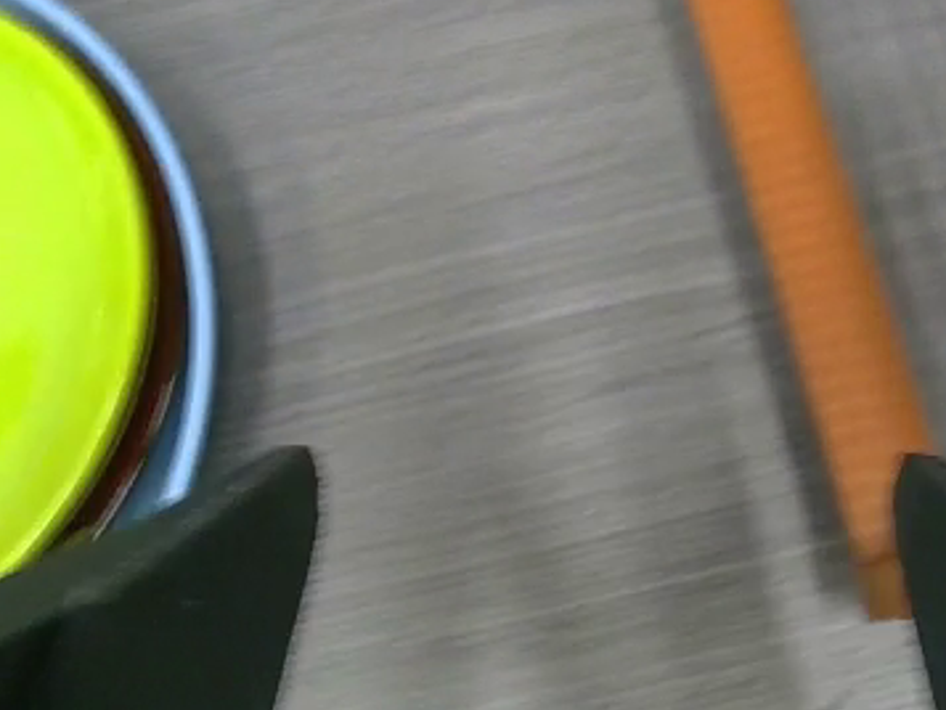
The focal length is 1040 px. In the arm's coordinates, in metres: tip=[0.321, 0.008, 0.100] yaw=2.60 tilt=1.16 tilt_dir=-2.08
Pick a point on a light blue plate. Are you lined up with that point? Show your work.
Light blue plate: pixel (70, 30)
Going straight down, the gripper lands at: (629, 544)
Gap right in the picture ≈ -0.122 m
Gap up in the picture ≈ 0.108 m
Picture right, in the arm's axes = (cos(yaw), sin(yaw)) = (cos(2.60), sin(2.60)) = (-0.857, 0.516)
Picture up, in the arm's axes = (-sin(yaw), cos(yaw)) = (-0.516, -0.857)
Move = gap right · picture right + gap up · picture up = -0.122 · (-0.857, 0.516) + 0.108 · (-0.516, -0.857) = (0.049, -0.156) m
New position = tip + move = (0.321, 0.008) + (0.049, -0.156) = (0.370, -0.148) m
Distance to move = √(0.049² + (-0.156)²) = 0.164 m
Lined up (within 0.02 m)? 0.164 ≥ 0.02, so no
